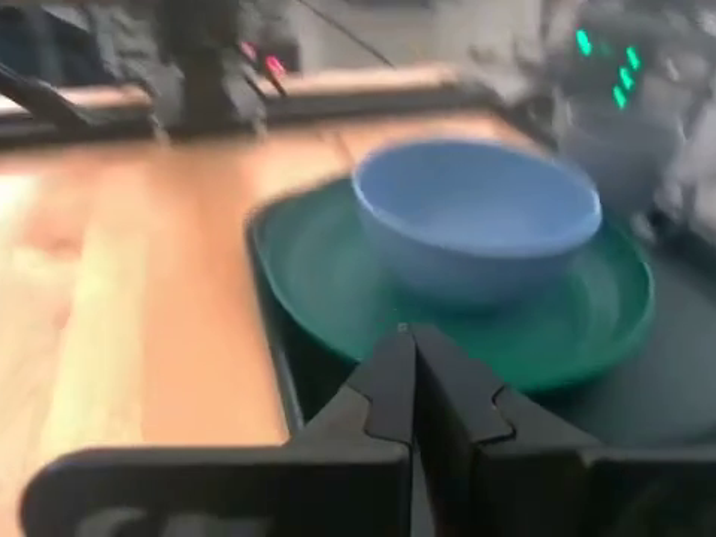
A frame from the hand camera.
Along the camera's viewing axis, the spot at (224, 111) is 55.0 centimetres out.
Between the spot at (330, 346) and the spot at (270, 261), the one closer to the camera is the spot at (330, 346).
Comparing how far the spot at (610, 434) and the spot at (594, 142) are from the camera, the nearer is the spot at (610, 434).
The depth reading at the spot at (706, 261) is 36.3 centimetres.
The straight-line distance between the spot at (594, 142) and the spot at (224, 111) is 38.9 centimetres.
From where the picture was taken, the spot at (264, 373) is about 28.2 centimetres away.
